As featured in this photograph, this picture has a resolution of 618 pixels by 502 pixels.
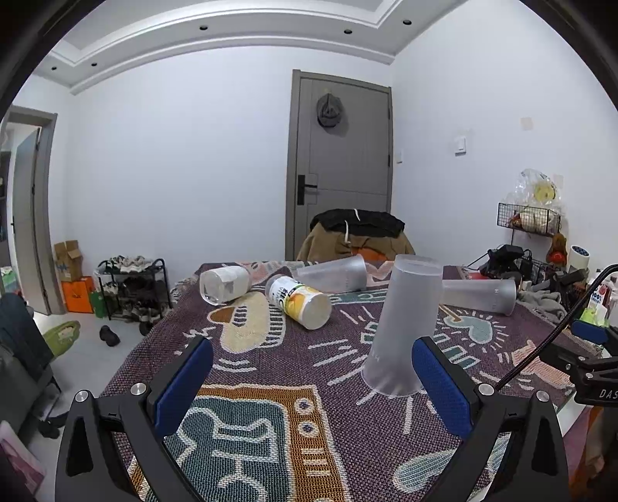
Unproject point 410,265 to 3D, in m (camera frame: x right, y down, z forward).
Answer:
(0.099, -0.003, 0.222)

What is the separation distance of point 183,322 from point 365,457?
1.034 feet

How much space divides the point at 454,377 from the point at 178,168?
1985 mm

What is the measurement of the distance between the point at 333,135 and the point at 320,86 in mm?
470

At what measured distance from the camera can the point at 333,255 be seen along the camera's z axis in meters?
1.218

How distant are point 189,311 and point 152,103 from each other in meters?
2.043

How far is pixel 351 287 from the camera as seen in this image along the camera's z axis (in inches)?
21.11

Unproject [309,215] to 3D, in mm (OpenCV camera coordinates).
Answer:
(-14, -414, 1841)

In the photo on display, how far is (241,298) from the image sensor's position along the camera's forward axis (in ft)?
1.596

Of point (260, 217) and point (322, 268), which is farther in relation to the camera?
point (260, 217)

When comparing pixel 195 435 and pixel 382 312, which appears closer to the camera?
pixel 195 435

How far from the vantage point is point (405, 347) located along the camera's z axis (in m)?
0.226

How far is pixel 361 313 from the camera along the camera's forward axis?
17.33 inches

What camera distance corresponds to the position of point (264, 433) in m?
0.183

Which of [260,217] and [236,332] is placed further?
[260,217]

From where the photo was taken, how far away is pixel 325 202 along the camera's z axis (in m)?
1.835

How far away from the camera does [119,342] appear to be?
50.45 inches
